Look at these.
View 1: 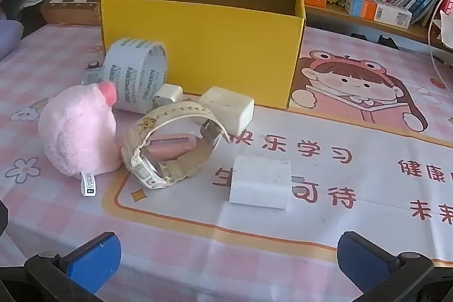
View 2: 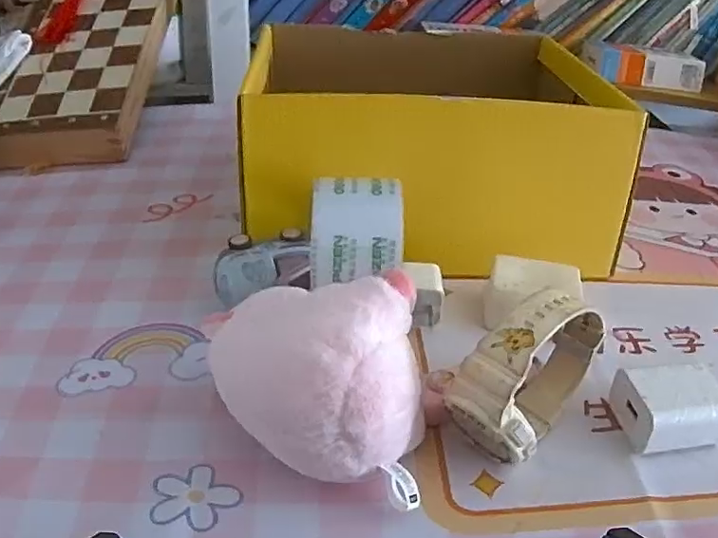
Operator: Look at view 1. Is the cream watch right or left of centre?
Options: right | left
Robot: left
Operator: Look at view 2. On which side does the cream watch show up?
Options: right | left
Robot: right
